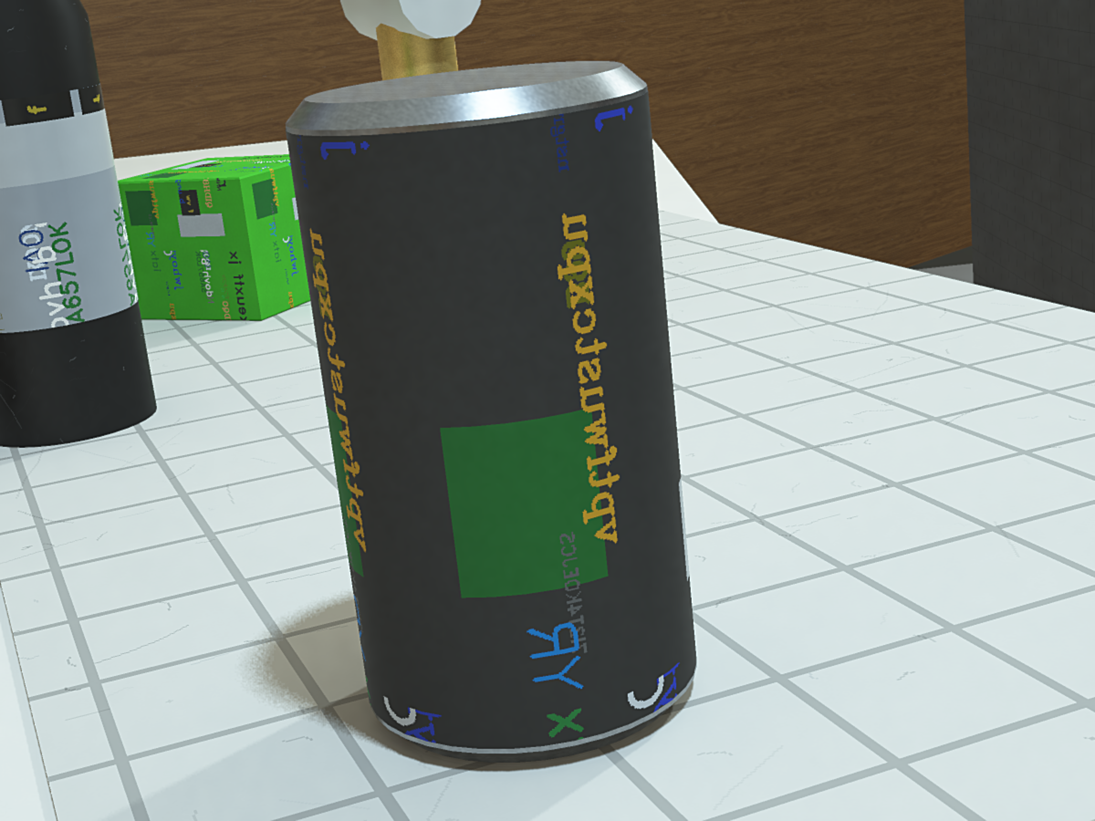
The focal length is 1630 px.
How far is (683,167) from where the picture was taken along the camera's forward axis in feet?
14.478

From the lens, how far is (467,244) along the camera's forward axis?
0.271 meters

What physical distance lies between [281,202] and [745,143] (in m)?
3.958

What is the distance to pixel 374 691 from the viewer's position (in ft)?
1.027

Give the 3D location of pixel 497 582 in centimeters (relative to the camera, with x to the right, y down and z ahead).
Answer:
(-0.9, 3.0, 28.7)

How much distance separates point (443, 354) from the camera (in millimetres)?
277

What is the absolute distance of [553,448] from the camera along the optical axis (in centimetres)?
28.2

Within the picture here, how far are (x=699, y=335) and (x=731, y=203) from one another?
402.1 centimetres

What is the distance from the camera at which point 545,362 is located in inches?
10.94

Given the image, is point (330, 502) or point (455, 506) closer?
point (455, 506)

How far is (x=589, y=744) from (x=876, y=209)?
487.3cm

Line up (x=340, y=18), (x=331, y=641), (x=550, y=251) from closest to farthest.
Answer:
(x=550, y=251) → (x=331, y=641) → (x=340, y=18)

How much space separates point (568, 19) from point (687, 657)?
3.882 m

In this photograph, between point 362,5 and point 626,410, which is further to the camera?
point 362,5

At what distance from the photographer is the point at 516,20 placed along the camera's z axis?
3946mm

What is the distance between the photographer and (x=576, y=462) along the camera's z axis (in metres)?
0.284

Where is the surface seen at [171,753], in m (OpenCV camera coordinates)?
(-0.074, 0.067, 0.320)
